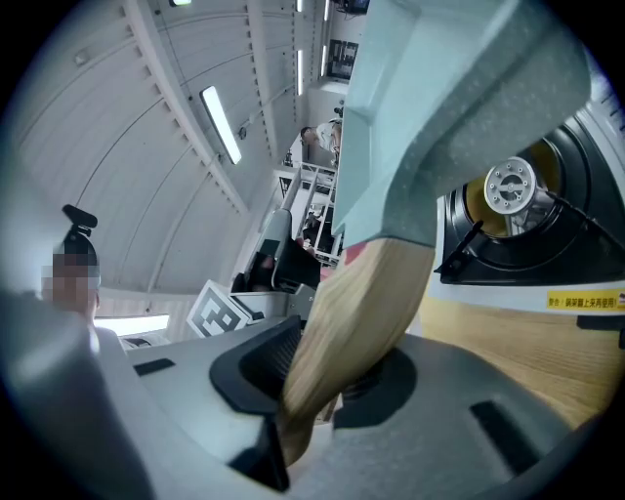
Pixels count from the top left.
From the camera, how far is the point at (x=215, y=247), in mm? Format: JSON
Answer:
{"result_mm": 2613}
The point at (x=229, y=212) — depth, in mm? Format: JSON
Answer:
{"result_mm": 2775}
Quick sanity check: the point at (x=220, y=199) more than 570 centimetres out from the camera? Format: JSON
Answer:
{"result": false}
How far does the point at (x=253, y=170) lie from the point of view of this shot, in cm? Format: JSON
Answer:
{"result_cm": 314.4}
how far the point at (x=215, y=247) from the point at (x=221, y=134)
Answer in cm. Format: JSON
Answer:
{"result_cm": 202.8}
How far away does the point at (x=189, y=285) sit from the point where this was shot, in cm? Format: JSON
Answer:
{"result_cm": 205.5}
